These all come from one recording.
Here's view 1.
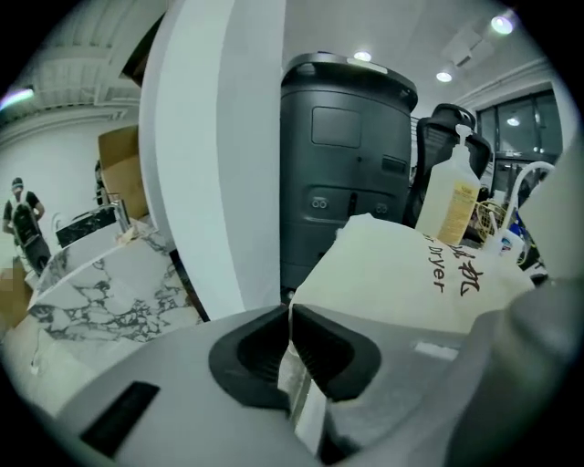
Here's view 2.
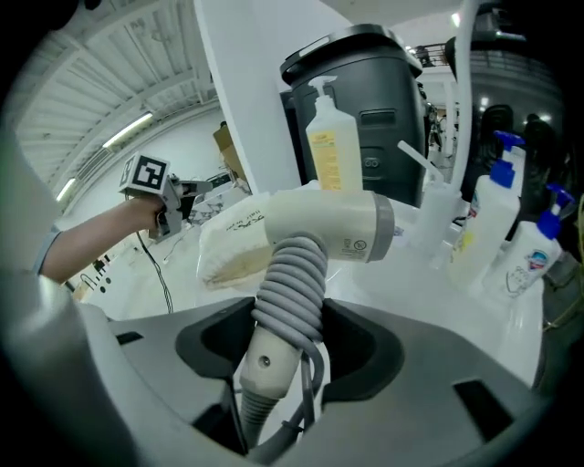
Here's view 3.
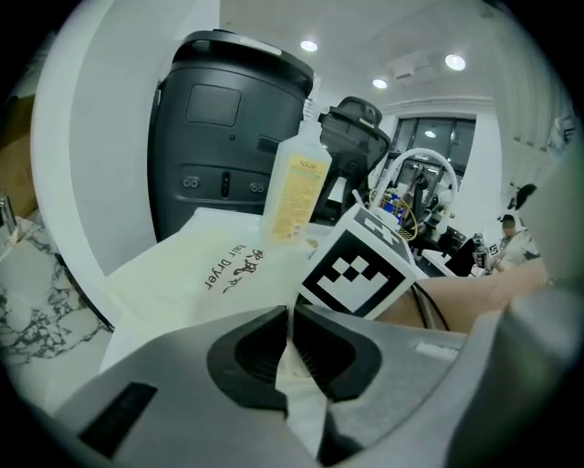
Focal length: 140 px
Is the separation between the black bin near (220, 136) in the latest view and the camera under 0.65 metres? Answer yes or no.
Yes.
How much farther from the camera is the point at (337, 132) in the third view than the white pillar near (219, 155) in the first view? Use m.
0.488 metres.
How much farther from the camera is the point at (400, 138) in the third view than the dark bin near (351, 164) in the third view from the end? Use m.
3.839 metres.
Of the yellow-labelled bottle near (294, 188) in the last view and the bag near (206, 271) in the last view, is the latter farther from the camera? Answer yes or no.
No.
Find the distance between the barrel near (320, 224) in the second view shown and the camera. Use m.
0.101 metres.
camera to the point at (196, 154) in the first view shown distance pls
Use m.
0.178 metres.
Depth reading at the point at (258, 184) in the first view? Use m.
0.290 metres.
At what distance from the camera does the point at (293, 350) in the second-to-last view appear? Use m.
0.073 metres.
